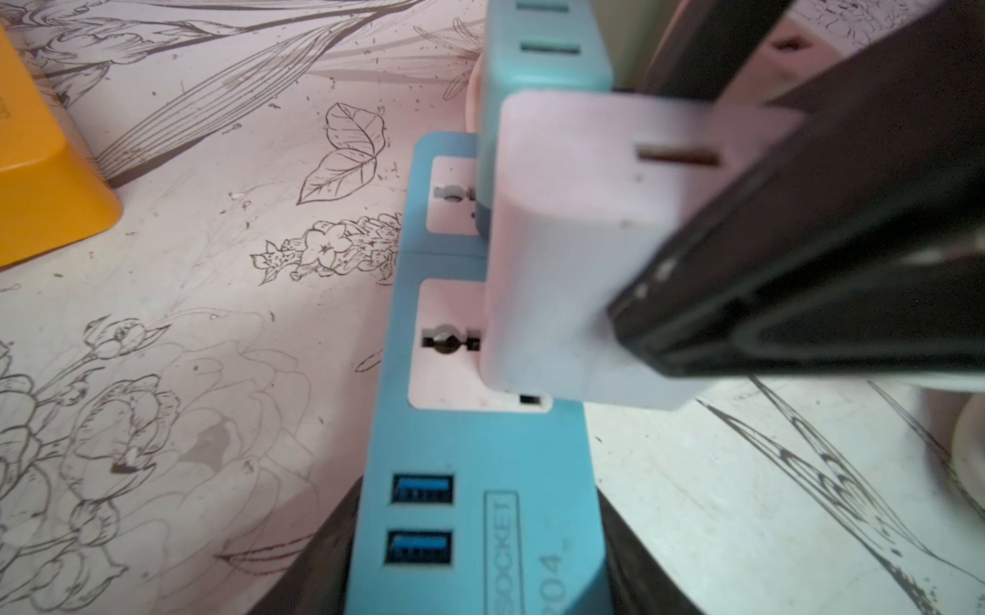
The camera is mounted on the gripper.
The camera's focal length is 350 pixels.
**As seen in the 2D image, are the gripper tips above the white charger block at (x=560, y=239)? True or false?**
false

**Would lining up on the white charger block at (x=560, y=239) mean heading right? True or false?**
true

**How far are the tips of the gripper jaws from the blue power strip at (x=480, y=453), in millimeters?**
33

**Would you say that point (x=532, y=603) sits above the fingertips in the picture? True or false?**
false

